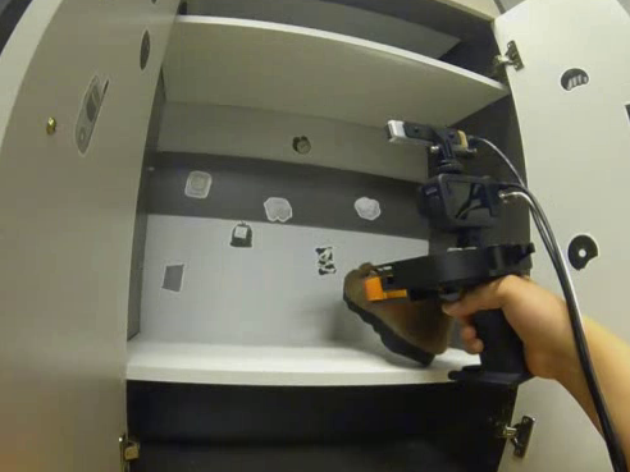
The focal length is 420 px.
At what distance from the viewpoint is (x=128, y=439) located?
28.8cm

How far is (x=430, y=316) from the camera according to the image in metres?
0.42

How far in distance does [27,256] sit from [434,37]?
2.467 ft

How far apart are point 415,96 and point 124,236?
0.51m

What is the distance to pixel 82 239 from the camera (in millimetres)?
189

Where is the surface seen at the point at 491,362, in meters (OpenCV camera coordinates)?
(0.158, 0.118, 0.319)

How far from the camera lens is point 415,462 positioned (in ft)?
1.57

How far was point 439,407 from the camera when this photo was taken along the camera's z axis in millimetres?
590

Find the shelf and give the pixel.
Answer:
[275,361]

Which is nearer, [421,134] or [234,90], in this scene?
[421,134]

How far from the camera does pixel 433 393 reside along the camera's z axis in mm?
618

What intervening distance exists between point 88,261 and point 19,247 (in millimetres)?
94

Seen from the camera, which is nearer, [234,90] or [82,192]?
[82,192]

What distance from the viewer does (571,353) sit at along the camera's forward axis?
0.25m

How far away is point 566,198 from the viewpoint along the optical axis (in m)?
0.41

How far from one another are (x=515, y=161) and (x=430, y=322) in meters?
0.29

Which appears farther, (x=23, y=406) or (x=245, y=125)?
(x=245, y=125)

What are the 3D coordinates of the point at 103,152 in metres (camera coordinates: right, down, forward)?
(-0.120, -0.060, 0.212)
